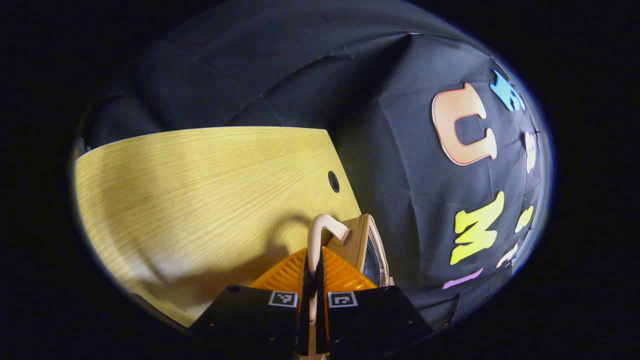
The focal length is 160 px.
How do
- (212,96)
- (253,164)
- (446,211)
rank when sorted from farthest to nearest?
(446,211), (212,96), (253,164)

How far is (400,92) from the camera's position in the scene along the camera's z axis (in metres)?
0.335

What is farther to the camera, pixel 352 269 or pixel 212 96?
pixel 212 96

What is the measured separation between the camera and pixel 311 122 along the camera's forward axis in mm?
451

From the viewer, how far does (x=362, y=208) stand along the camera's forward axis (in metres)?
0.499

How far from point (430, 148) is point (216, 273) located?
1.734 feet

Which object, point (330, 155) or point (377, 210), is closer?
point (330, 155)

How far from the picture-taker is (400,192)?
0.441 m

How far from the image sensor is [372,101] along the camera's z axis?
37.2 centimetres

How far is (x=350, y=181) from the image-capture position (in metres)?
0.481

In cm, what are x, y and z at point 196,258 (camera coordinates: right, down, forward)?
(-8.2, 5.8, 7.2)

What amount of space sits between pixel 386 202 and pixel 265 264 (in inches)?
16.94

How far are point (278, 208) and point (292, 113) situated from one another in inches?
15.48

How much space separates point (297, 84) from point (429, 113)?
39.9 cm

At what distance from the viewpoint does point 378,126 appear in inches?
15.52

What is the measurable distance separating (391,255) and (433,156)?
0.439m

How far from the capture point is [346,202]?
1.295 feet

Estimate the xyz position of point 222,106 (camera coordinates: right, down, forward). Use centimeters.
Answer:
(-28.6, -26.0, 36.0)

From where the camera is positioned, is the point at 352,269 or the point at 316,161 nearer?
the point at 352,269

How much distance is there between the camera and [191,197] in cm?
8.6

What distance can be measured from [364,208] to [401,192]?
13.4 cm

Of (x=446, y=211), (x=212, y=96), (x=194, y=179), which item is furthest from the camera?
(x=446, y=211)

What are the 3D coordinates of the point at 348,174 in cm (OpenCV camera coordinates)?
(8.9, -2.9, 47.6)
